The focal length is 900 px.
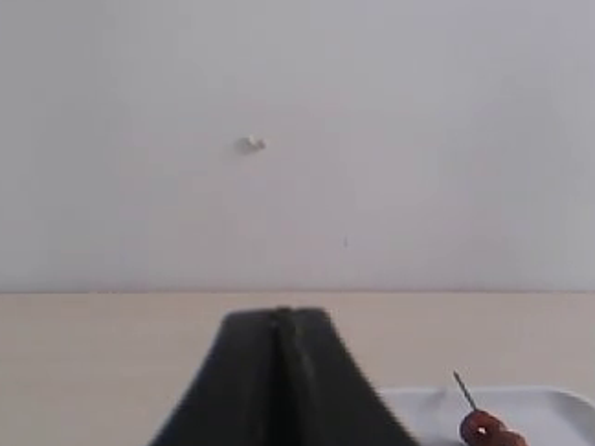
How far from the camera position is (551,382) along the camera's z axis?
66.4cm

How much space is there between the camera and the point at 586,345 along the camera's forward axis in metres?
0.728

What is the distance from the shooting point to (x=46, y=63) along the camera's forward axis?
644 mm

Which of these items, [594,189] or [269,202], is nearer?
[269,202]

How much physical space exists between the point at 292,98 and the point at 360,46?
0.066 metres

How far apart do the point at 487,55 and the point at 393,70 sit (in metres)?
0.078

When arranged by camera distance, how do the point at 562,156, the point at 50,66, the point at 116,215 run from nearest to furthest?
the point at 50,66, the point at 116,215, the point at 562,156

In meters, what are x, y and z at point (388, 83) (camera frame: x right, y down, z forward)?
(0.072, -0.110, 0.708)

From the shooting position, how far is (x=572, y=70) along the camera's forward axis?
73.8 centimetres

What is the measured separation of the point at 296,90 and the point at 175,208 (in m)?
0.133

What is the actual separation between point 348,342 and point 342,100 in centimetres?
18.6

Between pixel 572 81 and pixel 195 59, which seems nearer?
pixel 195 59

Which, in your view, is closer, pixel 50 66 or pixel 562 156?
pixel 50 66

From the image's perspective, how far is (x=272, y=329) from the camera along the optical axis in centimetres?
11.0

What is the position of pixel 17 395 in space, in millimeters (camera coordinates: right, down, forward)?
(-177, 108, 579)

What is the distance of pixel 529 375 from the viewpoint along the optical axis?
2.208ft

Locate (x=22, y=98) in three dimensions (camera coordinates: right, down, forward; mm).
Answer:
(-201, -91, 651)

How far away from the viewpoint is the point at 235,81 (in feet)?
2.232

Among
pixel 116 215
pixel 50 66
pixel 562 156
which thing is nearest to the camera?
pixel 50 66

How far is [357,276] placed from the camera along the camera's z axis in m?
0.771

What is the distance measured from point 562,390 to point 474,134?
0.215m

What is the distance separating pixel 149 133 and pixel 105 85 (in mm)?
50

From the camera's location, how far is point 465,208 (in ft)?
2.523
